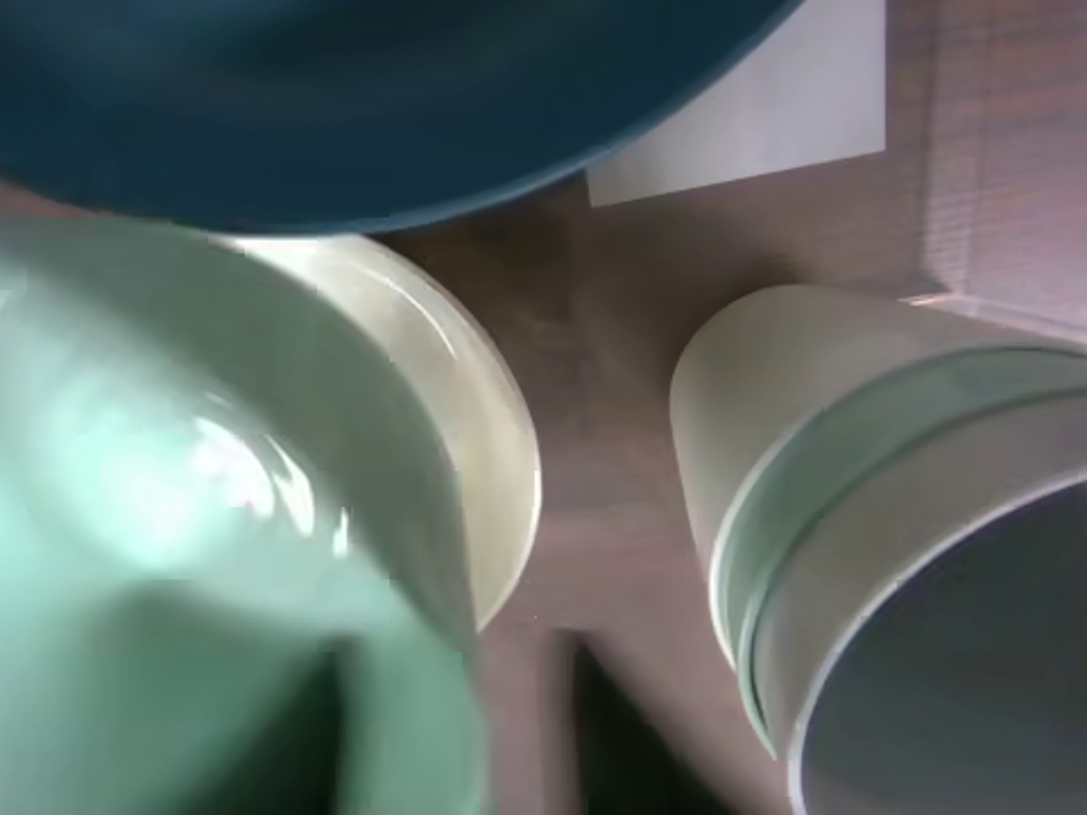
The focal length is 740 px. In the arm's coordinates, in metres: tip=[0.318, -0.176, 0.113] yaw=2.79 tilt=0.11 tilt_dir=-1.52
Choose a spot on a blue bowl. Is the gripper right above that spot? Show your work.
Blue bowl: pixel (259, 116)
Going straight down, the gripper lands at: (480, 377)
Offset right in the picture ~ -0.043 m
Offset up in the picture ~ 0.068 m
Picture right, in the arm's axes = (cos(yaw), sin(yaw)) = (cos(2.79), sin(2.79)) = (-0.939, 0.344)
Picture up, in the arm's axes = (-sin(yaw), cos(yaw)) = (-0.344, -0.939)
Move = offset right * picture right + offset up * picture up = -0.043 * (-0.939, 0.344) + 0.068 * (-0.344, -0.939) = (0.017, -0.079) m
Target = tip + move = (0.318, -0.176) + (0.017, -0.079) = (0.335, -0.255) m
Distance to move = sqrt(0.017**2 + (-0.079)**2) = 0.081 m
Lined up (within 0.02 m)? 0.081 >= 0.02, so no
